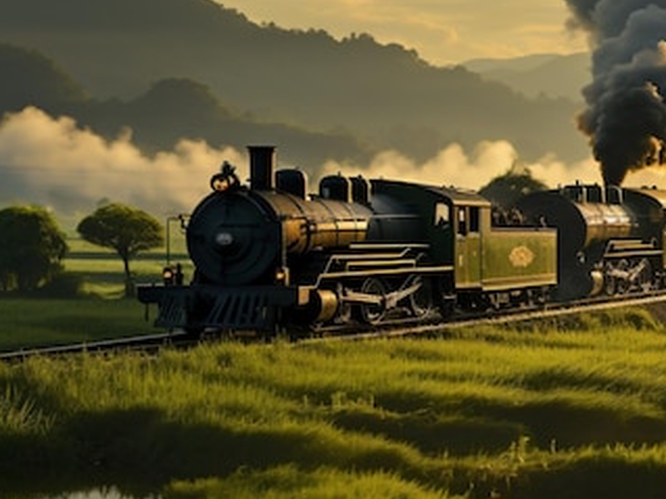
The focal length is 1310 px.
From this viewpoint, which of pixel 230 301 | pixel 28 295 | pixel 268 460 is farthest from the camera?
pixel 28 295

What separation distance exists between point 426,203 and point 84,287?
28.4 m

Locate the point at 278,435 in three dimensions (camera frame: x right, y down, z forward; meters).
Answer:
(-0.78, 2.68, 18.96)

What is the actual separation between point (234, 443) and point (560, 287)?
2201 centimetres

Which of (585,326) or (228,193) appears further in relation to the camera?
(585,326)

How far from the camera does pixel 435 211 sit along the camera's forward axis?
96.4ft

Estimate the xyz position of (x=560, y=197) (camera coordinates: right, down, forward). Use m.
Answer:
(6.64, -1.52, 37.87)

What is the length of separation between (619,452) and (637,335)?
573 inches

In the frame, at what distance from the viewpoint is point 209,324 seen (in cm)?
2620

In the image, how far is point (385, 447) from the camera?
18803mm

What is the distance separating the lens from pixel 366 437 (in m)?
19.2

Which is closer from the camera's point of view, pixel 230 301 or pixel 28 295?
pixel 230 301

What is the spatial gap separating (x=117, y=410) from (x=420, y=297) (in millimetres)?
11631

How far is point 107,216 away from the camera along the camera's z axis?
190 feet

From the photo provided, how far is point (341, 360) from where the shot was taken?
2434 centimetres

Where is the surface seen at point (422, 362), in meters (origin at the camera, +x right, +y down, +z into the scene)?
(1.73, 2.17, 25.15)

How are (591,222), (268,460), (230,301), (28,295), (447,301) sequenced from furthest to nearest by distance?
(28,295)
(591,222)
(447,301)
(230,301)
(268,460)

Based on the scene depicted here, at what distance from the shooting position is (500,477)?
18.0m

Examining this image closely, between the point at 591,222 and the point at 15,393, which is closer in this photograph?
the point at 15,393

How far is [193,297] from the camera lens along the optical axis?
2649 cm

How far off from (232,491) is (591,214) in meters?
23.6

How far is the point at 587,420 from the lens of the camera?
21712 mm

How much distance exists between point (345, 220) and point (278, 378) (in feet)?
18.9
